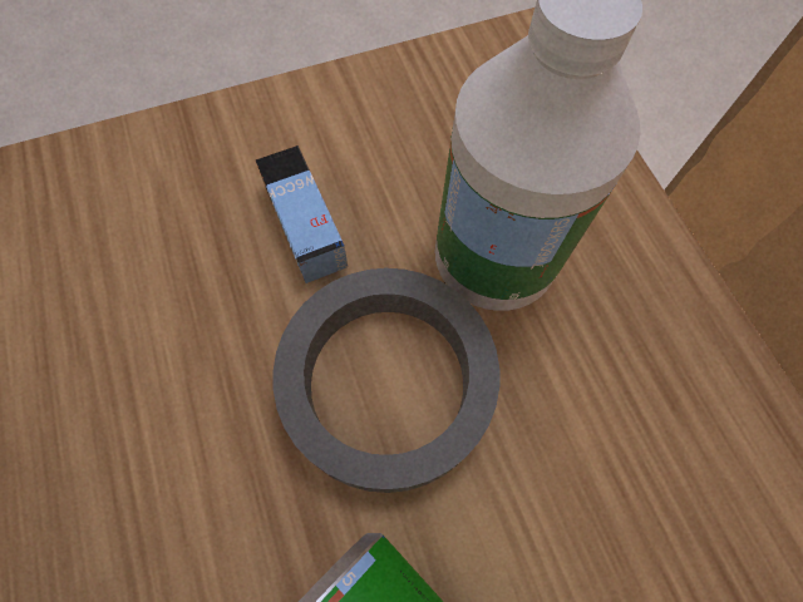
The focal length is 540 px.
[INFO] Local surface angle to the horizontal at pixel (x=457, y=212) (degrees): 90°
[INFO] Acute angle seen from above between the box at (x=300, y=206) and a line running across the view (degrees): 66°
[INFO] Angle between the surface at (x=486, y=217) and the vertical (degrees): 0°
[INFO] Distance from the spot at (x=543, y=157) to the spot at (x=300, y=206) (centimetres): 14.1 cm
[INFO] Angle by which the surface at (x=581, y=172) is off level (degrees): 56°
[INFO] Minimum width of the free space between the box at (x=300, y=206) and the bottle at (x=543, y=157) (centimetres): 4.8 cm
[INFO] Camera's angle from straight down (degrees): 23°
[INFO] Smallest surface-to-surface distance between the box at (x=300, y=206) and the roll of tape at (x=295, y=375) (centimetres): 1.5 cm
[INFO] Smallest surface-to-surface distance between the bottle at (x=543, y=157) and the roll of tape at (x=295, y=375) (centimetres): 0.8 cm
